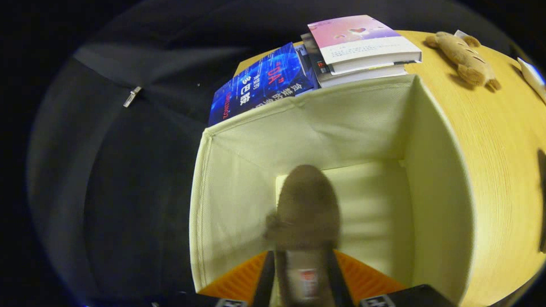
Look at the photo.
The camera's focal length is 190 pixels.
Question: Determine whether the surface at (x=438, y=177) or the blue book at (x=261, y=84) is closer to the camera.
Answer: surface at (x=438, y=177)

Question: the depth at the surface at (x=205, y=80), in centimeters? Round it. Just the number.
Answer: 72

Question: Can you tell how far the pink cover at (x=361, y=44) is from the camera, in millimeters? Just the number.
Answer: 233

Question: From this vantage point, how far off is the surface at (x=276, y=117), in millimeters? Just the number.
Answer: 160

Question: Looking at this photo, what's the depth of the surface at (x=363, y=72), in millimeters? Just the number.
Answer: 250

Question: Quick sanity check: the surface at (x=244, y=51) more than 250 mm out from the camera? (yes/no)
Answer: yes

